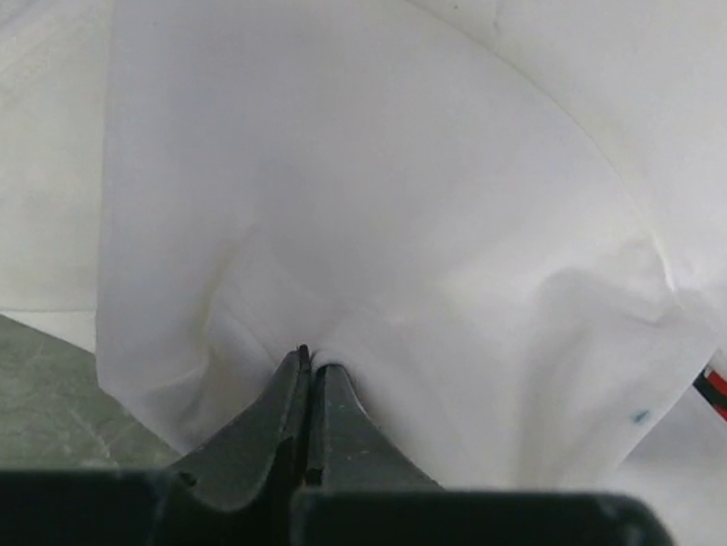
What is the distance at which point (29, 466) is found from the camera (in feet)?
0.721

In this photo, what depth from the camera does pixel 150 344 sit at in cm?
16.8

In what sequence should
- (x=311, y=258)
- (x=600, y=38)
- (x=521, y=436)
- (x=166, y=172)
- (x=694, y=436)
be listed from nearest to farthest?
(x=166, y=172) → (x=311, y=258) → (x=600, y=38) → (x=521, y=436) → (x=694, y=436)

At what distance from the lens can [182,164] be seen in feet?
0.526

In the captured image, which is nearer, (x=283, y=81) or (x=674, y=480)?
(x=283, y=81)

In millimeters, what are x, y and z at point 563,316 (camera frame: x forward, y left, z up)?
(220, -71, -15)

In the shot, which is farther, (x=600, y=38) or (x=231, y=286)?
(x=600, y=38)

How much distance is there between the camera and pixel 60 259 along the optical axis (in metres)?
0.186

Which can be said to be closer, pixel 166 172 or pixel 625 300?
pixel 166 172

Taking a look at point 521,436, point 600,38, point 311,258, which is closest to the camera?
point 311,258

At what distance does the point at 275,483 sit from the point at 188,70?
0.392 feet

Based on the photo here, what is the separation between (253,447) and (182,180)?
0.309 ft

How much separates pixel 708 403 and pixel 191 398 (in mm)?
271

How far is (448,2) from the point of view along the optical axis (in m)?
0.184

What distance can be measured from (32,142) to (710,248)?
0.248 meters

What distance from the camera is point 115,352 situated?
166 mm

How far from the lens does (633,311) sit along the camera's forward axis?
23.0 cm

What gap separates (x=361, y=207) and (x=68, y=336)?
0.340ft

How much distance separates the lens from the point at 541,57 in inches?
7.91

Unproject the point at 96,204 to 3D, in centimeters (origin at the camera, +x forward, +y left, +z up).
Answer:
(18.4, 8.1, 2.1)

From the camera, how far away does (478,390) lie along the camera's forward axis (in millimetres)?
212

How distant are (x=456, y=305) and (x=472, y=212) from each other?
31mm

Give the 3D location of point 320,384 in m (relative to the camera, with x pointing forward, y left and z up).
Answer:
(0.120, 0.008, -0.022)
